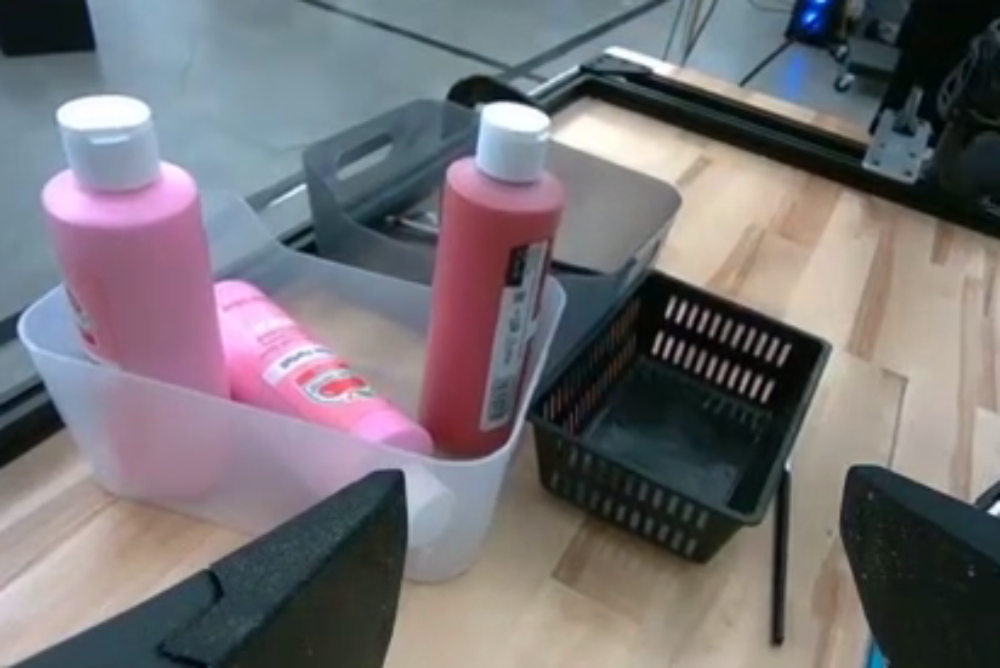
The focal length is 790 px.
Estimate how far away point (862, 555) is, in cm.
10.0
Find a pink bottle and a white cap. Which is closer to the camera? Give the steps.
Pink bottle: at (503, 197), depth ≈ 30.7 cm
White cap: at (103, 122), depth ≈ 24.8 cm
Depths: 24.8 < 30.7
Closer: white cap
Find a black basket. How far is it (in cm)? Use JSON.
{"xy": [671, 406], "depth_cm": 44.8}
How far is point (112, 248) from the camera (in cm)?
25.8
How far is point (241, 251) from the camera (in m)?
0.405
